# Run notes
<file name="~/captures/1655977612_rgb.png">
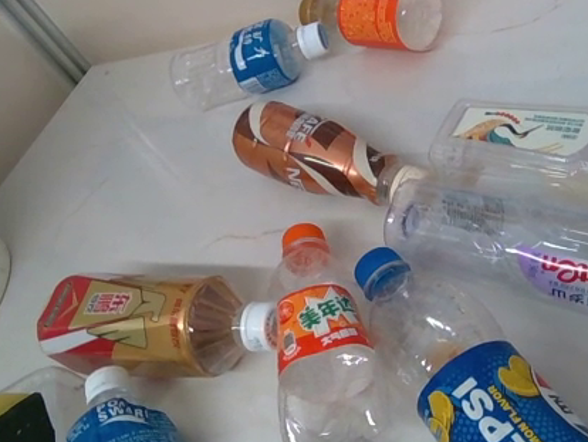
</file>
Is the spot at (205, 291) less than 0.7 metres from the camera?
Yes
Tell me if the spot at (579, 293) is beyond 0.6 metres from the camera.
No
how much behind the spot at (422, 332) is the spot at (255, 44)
0.250 metres
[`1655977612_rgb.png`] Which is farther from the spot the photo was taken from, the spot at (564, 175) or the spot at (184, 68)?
The spot at (184, 68)
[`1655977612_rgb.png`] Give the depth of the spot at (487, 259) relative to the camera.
0.301 metres
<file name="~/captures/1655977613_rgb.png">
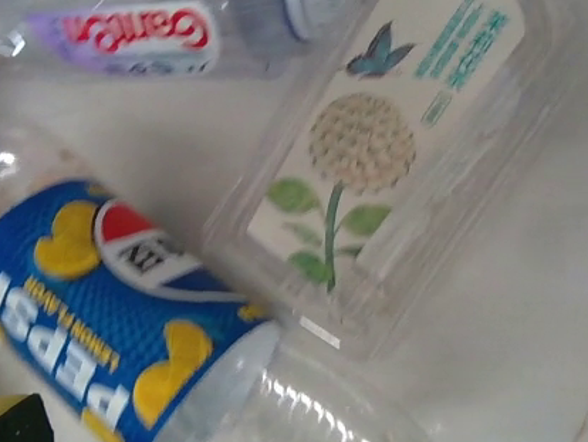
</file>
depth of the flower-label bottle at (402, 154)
0.119 metres
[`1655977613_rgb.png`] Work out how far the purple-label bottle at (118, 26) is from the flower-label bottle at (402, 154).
0.093 metres
